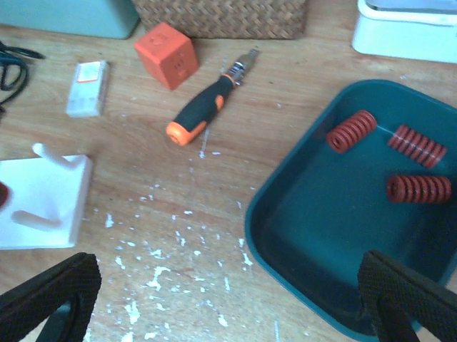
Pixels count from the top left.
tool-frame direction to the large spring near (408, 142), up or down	down
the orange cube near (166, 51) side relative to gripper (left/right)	left
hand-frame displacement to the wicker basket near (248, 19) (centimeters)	right: 2, up: 9, forward: 38
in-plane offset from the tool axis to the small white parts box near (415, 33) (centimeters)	right: 23, up: 7
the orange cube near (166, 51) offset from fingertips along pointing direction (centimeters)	33
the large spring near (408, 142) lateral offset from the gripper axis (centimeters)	right: 20
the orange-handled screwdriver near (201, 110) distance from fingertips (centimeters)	28
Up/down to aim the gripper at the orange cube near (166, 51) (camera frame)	up
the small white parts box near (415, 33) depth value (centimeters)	34
